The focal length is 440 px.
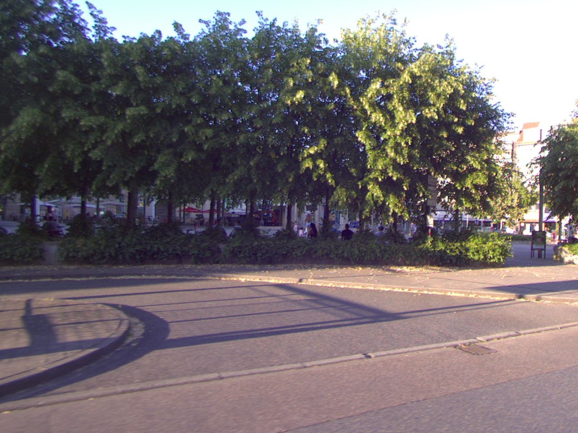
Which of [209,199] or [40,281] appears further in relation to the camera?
[209,199]

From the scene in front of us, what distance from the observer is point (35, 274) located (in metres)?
11.7

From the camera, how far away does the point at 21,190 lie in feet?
51.4

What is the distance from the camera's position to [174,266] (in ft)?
40.2

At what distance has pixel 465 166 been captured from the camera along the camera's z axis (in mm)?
14795

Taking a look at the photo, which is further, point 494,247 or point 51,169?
point 494,247

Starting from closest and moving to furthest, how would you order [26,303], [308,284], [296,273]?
[26,303]
[308,284]
[296,273]

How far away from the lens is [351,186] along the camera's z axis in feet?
45.5

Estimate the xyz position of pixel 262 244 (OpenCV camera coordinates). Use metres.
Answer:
(-0.82, 0.86, 14.00)

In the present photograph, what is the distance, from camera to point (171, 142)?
13.1 metres

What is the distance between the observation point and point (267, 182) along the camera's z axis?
1378cm

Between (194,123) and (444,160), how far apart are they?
8.15 metres

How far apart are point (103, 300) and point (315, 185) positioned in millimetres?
8640

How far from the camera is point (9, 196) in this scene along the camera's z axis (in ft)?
52.5

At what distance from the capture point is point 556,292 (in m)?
9.45

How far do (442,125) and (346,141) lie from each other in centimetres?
320

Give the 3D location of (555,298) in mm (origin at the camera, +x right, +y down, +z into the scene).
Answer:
(5739, 1698, 8935)

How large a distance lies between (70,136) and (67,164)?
3.58ft

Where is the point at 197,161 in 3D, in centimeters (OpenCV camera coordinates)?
(-273, -160, 1356)

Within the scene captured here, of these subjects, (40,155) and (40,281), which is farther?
(40,155)

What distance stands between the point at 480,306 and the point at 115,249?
1012cm

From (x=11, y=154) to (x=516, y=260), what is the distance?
16.9 metres

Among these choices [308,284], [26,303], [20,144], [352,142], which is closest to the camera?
[26,303]
